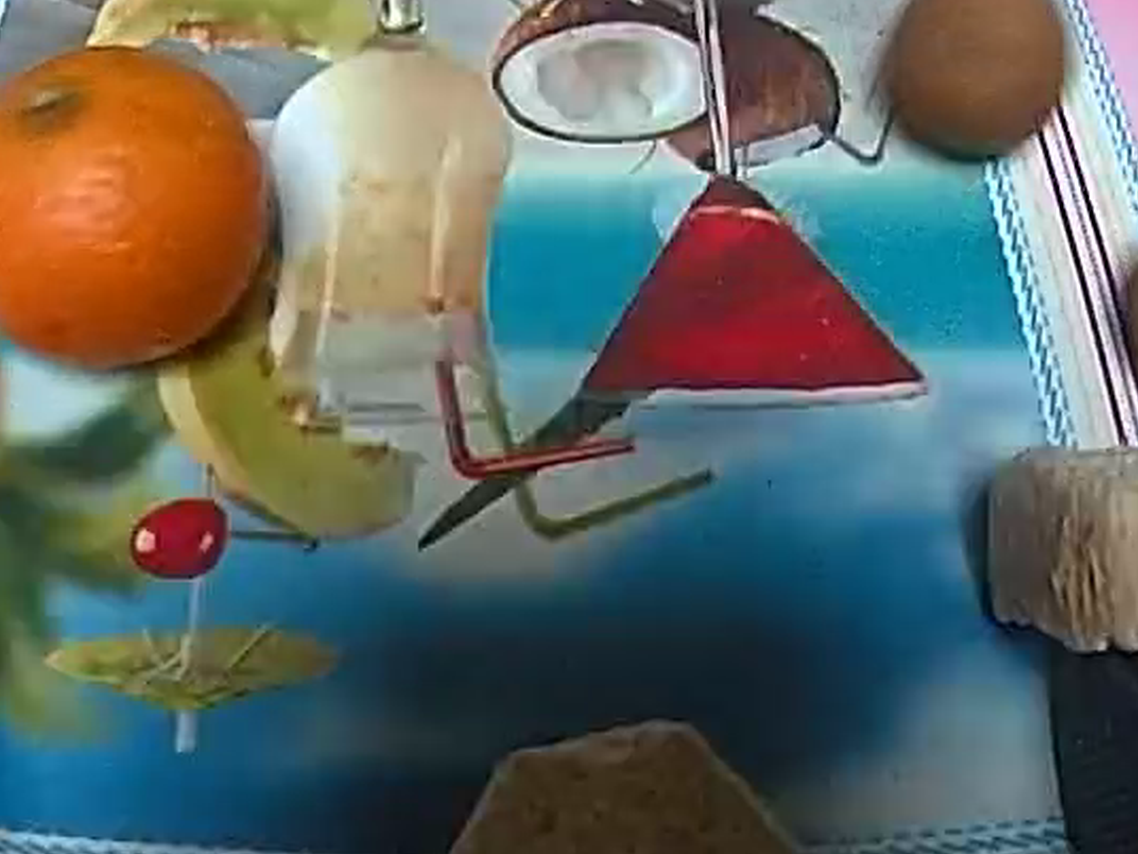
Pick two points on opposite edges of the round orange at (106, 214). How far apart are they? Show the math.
Actual size ≈ 3.0 cm
Endpoints: (106, 49), (106, 366)
Size in pixels = 366 - 49 = 317 px
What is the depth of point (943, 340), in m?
0.131
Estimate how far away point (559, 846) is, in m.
0.087
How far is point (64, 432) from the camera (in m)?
0.124
